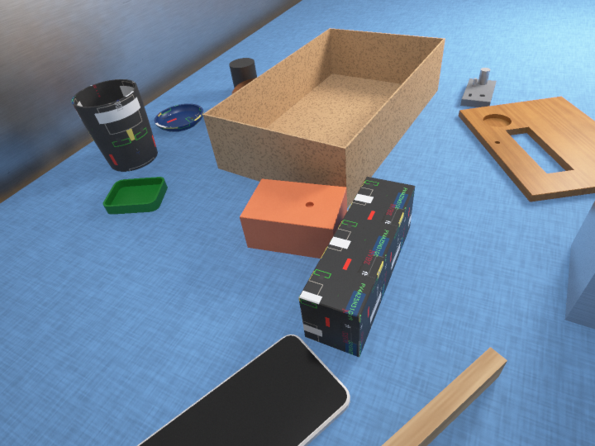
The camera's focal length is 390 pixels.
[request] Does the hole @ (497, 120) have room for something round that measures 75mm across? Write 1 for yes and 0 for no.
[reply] 0
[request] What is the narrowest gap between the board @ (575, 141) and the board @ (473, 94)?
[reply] 8mm
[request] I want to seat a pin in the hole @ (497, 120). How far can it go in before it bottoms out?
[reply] 6mm
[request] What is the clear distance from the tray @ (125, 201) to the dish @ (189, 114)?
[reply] 128mm
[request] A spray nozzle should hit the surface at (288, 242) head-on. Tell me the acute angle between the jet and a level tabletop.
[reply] 0°
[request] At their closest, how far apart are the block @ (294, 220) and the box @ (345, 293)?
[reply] 9mm
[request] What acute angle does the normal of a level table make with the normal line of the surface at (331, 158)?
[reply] 90°
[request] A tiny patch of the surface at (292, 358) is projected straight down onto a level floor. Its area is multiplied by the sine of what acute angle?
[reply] 90°
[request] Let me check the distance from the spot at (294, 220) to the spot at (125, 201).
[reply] 244mm
